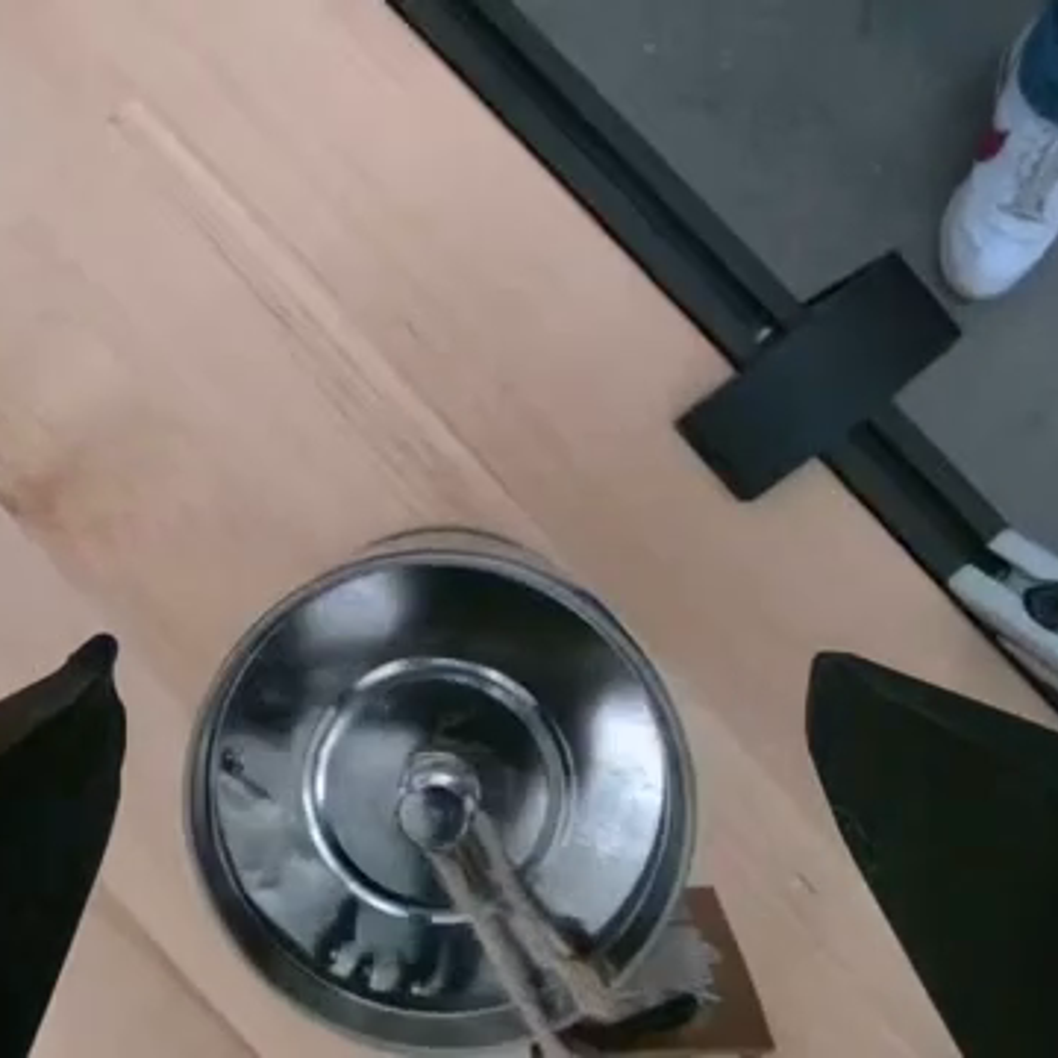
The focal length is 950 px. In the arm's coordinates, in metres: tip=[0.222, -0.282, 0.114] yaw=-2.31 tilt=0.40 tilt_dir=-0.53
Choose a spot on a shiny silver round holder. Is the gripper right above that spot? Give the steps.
Shiny silver round holder: at (439, 780)
Where the gripper would land: (481, 677)
Offset right in the picture ~ -0.006 m
Offset up in the picture ~ -0.015 m
Picture right, in the arm's axes = (cos(yaw), sin(yaw)) = (cos(-2.31), sin(-2.31)) = (-0.674, -0.739)
Picture up, in the arm's axes = (-sin(yaw), cos(yaw)) = (0.739, -0.674)
Move = offset right * picture right + offset up * picture up = -0.006 * (-0.674, -0.739) + (-0.015) * (0.739, -0.674) = (-0.007, 0.015) m
Goal = tip + move = (0.222, -0.282) + (-0.007, 0.015) = (0.215, -0.267) m
Distance to move = sqrt((-0.007)**2 + 0.015**2) = 0.017 m
Lined up (within 0.02 m)? 0.017 < 0.02, so yes
